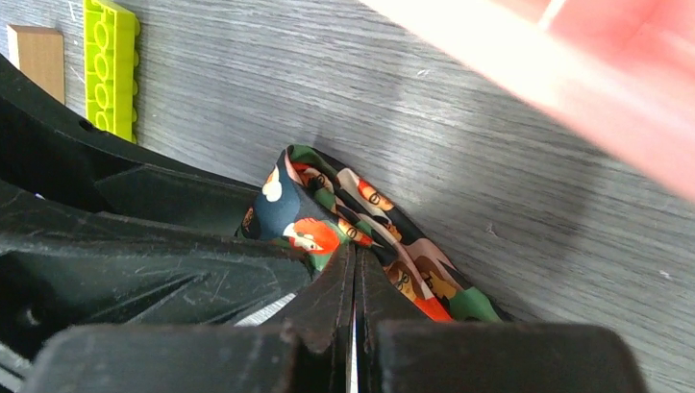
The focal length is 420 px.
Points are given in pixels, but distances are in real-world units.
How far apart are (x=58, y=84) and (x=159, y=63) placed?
0.117m

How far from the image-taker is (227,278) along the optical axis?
0.443ft

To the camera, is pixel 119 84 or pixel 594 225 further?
pixel 119 84

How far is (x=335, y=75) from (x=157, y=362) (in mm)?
132

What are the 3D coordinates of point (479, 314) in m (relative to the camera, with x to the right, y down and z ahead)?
(0.042, 0.038, 0.129)

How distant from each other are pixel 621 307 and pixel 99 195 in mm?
171

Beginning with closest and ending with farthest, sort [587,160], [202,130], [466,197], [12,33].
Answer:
1. [587,160]
2. [466,197]
3. [202,130]
4. [12,33]

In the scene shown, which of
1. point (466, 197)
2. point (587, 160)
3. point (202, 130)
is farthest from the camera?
point (202, 130)

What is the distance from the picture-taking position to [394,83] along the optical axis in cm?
13.8

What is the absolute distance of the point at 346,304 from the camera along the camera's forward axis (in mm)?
92

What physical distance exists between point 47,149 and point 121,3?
0.122 meters

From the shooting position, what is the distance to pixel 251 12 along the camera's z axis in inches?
6.65

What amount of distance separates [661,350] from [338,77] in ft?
0.425

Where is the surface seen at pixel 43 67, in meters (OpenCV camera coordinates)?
(-0.192, -0.081, 0.270)

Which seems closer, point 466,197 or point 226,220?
point 466,197

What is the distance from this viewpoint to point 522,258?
125mm

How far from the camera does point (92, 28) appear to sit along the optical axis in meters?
0.225

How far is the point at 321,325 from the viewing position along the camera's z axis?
0.079 metres

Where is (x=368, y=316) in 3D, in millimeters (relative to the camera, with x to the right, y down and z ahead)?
(4, 24, 82)

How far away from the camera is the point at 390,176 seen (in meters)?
0.147

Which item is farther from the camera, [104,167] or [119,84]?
[119,84]

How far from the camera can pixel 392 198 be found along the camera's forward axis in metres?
0.148

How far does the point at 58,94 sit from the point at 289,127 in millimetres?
209
